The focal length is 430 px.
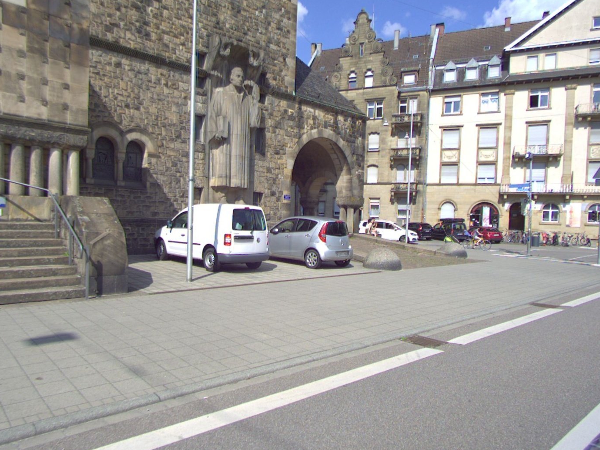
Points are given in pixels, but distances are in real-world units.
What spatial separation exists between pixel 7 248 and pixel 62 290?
158cm

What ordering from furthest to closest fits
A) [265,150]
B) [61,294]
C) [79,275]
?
[265,150] > [79,275] > [61,294]

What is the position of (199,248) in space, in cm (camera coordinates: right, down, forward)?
(-287, 65, 1201)

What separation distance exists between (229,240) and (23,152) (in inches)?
206

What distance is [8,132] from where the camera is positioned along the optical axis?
872 centimetres

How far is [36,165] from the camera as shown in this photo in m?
9.24

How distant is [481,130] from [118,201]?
4169 cm

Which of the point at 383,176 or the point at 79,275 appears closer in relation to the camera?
the point at 79,275

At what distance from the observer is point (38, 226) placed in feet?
29.1

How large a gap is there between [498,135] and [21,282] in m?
47.3

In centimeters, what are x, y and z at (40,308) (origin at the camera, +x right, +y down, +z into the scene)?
(-410, 127, 644)

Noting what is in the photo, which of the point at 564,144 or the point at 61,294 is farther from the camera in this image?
the point at 564,144

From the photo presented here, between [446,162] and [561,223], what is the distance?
39.0 ft

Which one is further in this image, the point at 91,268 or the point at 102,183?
the point at 102,183

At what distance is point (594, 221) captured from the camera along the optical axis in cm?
4346

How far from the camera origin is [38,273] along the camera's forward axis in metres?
7.53

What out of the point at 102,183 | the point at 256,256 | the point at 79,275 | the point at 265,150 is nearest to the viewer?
the point at 79,275

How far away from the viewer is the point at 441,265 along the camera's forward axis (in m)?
16.0

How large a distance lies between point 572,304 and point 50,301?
10.4 metres

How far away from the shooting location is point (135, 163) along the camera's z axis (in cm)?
1490

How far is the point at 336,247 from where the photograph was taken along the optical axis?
1360 centimetres

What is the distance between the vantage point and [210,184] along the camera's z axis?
16.7 m

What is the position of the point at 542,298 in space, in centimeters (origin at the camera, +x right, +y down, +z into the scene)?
(555, 163, 1058)
